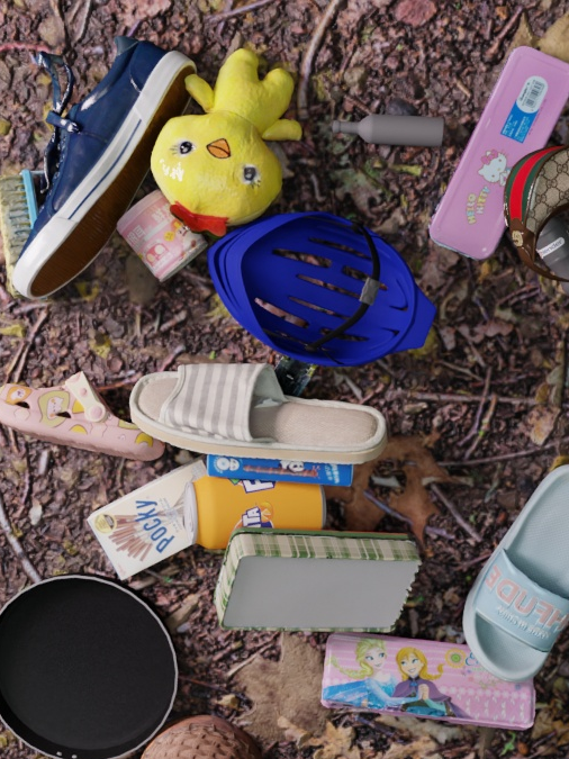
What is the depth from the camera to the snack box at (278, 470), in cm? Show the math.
Edge pixels: (205, 466), (352, 476)
Real size parallel to the image plane ≈ 15.7 cm
Apparent size = √((352 - 205)² + (476 - 466)²) = 147 px
Focal length ≈ 1030 px
Depth = focal length × real size / apparent size = 1030 × 15.7 / 147 = 110.0 cm
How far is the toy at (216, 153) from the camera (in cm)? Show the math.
Edge pixels: (274, 68), (196, 232)
Real size parallel to the image plane ≈ 18.4 cm
Apparent size = √((274 - 196)² + (232 - 68)²) = 182 px
Depth = focal length × real size / apparent size = 1030 × 18.4 / 182 = 104.1 cm
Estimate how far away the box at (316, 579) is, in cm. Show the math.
Edge pixels: (218, 576), (413, 582)
Real size parallel to the image plane ≈ 20.6 cm
Apparent size = √((413 - 218)² + (582 - 576)²) = 195 px
Depth = focal length × real size / apparent size = 1030 × 20.6 / 195 = 108.8 cm
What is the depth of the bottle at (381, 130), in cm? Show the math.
Edge pixels: (331, 126), (444, 133)
Real size parallel to the image plane ≈ 11.7 cm
Apparent size = √((444 - 331)² + (133 - 126)²) = 113 px
Depth = focal length × real size / apparent size = 1030 × 11.7 / 113 = 106.6 cm
